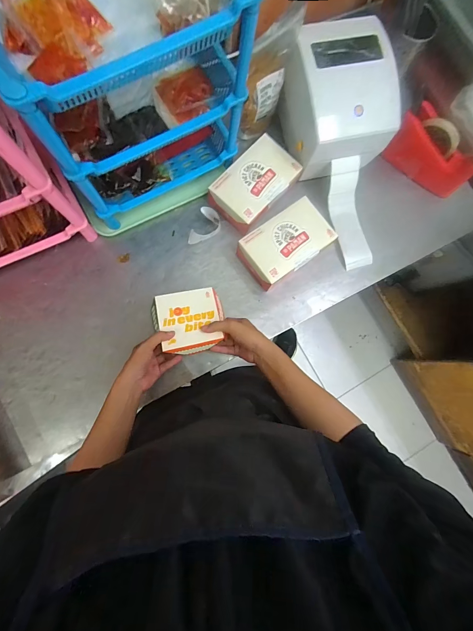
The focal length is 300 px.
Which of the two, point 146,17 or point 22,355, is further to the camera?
point 22,355

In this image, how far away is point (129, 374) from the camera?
0.476m

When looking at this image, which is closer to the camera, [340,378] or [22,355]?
[22,355]

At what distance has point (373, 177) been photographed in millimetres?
688

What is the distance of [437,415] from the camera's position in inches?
50.96

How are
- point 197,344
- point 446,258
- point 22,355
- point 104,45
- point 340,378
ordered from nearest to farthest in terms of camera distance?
point 104,45, point 197,344, point 22,355, point 446,258, point 340,378

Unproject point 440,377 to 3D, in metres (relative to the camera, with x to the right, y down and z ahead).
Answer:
(0.794, 0.243, 1.156)

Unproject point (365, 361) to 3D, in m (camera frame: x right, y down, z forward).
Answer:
(0.628, 0.224, 1.439)

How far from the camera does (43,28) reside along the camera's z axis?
332 millimetres

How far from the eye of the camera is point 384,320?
4.758ft

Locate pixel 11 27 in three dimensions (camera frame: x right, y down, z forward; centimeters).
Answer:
(-24.8, -31.7, 32.6)

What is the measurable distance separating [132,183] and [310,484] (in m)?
0.621

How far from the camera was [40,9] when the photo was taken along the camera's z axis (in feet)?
1.076

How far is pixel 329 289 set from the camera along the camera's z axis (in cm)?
64.5

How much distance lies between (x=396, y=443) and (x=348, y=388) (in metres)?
0.335

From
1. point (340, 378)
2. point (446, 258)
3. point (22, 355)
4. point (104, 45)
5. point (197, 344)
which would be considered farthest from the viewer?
point (340, 378)

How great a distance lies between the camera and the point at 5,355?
1.878 ft

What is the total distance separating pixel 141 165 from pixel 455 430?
1504 mm

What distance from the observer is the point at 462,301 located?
1467mm

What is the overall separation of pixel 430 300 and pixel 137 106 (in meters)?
1.296

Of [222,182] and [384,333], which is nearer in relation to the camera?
[222,182]

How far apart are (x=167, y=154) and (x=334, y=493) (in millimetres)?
653

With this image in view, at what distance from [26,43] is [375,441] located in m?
0.644
